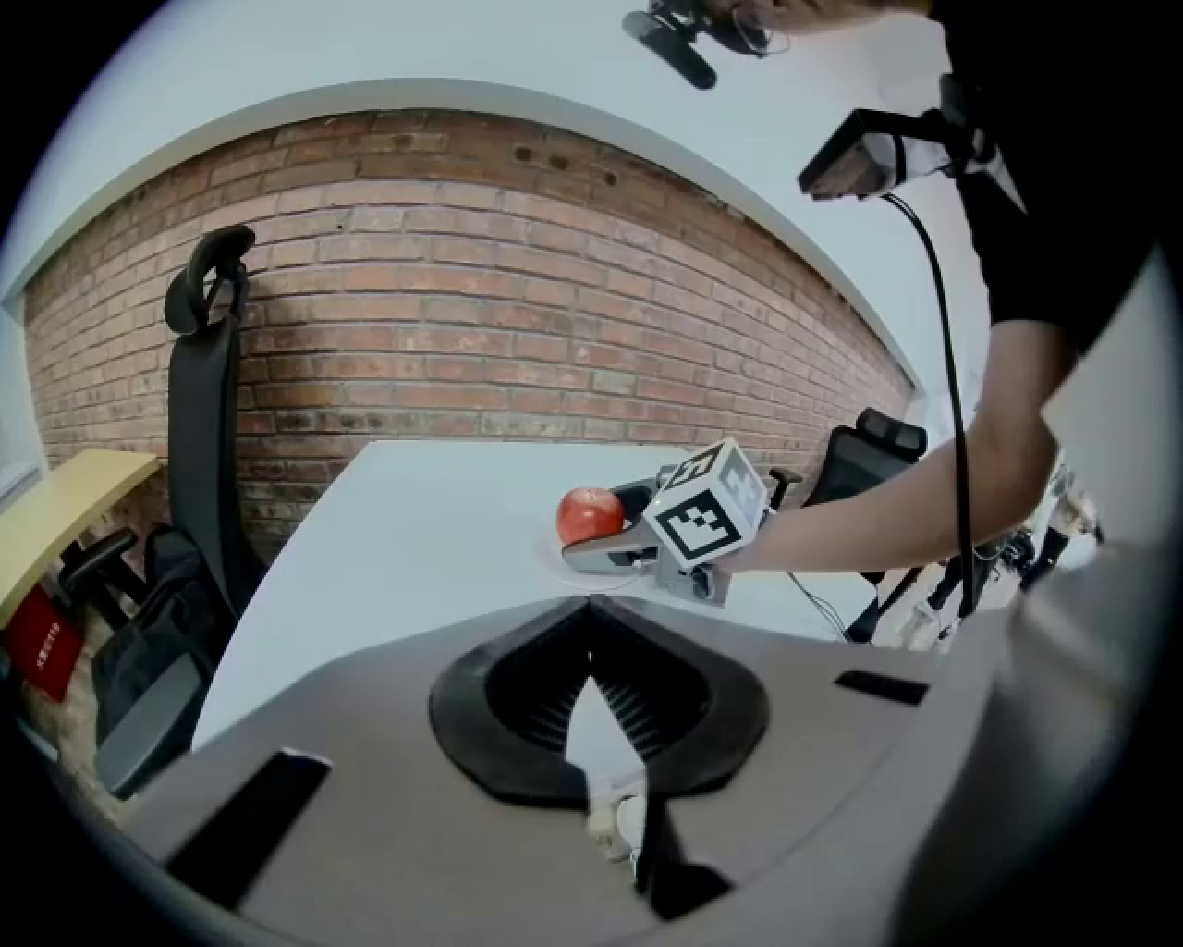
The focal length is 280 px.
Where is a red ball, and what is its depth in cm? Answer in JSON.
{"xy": [588, 511], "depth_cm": 28.9}
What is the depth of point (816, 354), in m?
0.838
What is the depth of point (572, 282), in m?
0.513
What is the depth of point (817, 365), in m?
0.865
